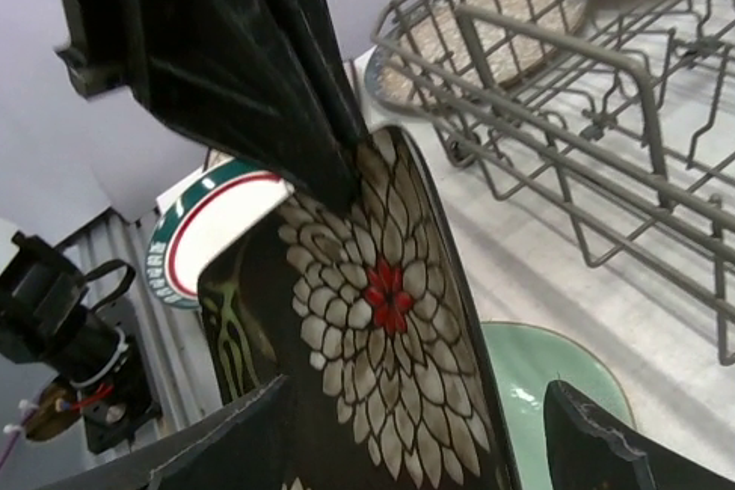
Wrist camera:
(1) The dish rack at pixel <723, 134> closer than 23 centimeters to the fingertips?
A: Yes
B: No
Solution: B
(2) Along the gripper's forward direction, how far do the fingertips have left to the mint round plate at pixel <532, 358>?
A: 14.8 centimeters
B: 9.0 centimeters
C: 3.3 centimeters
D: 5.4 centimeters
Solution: A
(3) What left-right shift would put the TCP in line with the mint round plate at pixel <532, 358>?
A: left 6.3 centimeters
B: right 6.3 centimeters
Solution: B
